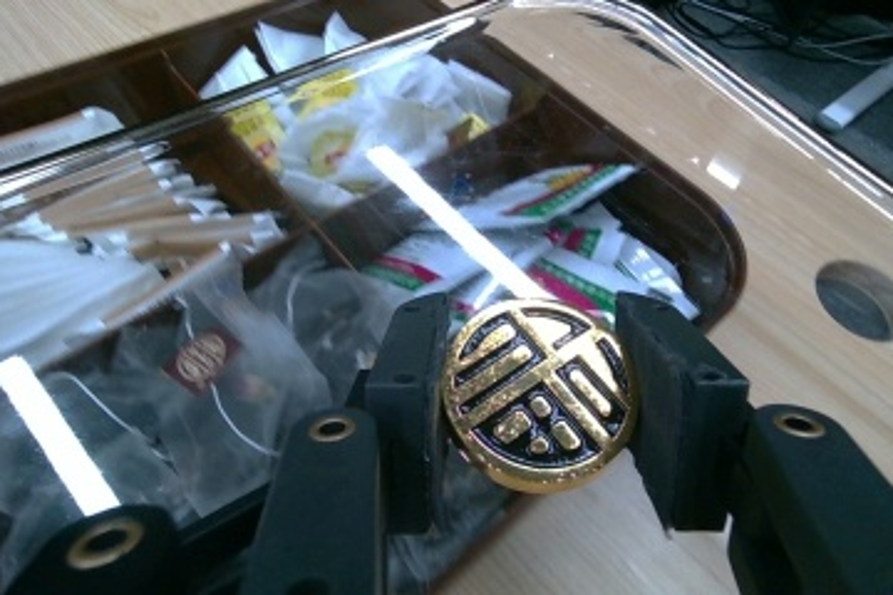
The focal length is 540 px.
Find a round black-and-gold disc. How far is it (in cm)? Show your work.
Location: (539, 402)
Endpoints: (451, 420), (624, 368)
Size in the image = √((624 - 451)² + (420 - 368)²) = 181 px
Real size ≈ 3.0 cm
Depth = focal length × real size / size in the image = 540 × 3.0 / 181 = 9.0 cm
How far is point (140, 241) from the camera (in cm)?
19.2
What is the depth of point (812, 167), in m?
0.330
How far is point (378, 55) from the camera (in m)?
0.277
